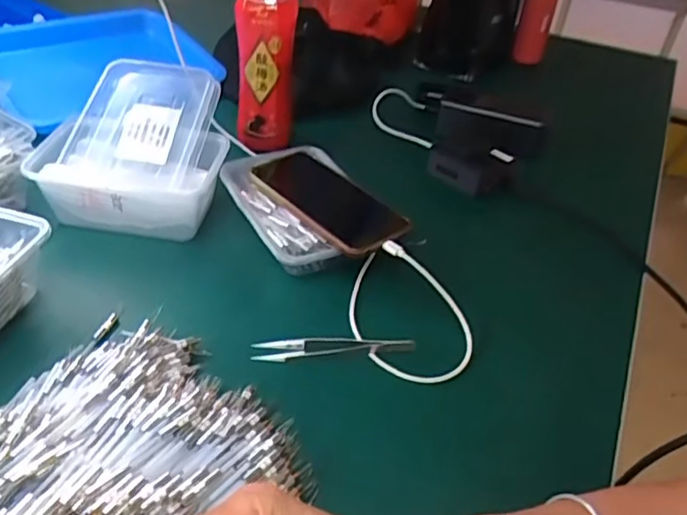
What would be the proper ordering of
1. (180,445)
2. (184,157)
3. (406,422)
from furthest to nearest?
(184,157) → (406,422) → (180,445)

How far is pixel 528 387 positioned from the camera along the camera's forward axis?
18.90 inches

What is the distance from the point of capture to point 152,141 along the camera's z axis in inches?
23.62

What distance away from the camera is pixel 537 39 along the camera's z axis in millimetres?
1040

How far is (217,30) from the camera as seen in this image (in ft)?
4.424

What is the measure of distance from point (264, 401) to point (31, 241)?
8.68 inches

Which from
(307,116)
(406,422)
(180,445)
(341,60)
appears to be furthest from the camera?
(341,60)

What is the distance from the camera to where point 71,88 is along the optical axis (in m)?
0.882

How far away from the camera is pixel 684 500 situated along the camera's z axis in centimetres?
35.5

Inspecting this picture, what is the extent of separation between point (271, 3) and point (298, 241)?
0.832 feet

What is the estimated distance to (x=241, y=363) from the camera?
0.469m

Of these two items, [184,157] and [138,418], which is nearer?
[138,418]

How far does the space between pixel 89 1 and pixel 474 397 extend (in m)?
1.500

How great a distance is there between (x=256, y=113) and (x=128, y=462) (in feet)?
1.450

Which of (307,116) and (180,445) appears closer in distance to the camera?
(180,445)

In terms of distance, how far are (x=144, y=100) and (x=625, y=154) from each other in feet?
2.053

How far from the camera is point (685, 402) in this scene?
4.946ft

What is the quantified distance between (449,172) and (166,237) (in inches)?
12.70

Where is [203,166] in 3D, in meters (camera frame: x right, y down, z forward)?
(-0.145, -0.093, 0.623)

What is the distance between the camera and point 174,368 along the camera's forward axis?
0.444 metres

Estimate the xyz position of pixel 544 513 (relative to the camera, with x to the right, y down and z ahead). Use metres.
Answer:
(0.107, 0.136, 0.329)

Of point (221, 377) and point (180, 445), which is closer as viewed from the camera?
point (180, 445)

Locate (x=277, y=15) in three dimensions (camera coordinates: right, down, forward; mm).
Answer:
(-68, -248, 622)
